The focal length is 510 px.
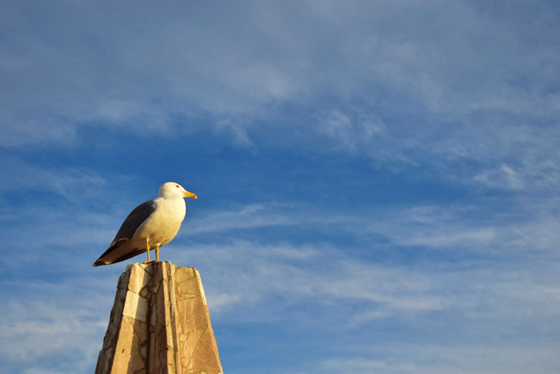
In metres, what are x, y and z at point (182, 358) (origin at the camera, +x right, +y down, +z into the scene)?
(-1.82, 3.18, 9.47)

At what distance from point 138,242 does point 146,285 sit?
3.71 feet

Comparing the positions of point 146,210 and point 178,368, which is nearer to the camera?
point 178,368

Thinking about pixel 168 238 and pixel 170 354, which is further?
pixel 168 238

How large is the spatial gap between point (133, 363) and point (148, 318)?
3.00 feet

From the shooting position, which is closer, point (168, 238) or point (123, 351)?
point (123, 351)

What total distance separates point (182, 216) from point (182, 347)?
112 inches

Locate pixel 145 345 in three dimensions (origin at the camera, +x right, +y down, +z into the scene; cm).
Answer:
(-256, 301, 968)

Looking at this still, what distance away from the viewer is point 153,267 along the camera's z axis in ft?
34.5

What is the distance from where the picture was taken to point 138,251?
11344mm

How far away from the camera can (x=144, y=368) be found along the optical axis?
9469 millimetres

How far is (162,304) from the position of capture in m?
9.85

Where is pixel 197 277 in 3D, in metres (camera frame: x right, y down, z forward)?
(-1.73, 1.89, 10.63)

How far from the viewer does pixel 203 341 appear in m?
9.88

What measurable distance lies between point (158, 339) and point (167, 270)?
1415 millimetres

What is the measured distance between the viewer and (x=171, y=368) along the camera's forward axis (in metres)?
9.18

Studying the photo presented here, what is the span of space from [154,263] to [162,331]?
159 centimetres

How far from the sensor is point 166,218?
10812 mm

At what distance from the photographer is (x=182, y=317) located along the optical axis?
10000 millimetres

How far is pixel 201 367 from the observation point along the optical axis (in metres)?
9.59

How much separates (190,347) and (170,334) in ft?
1.58
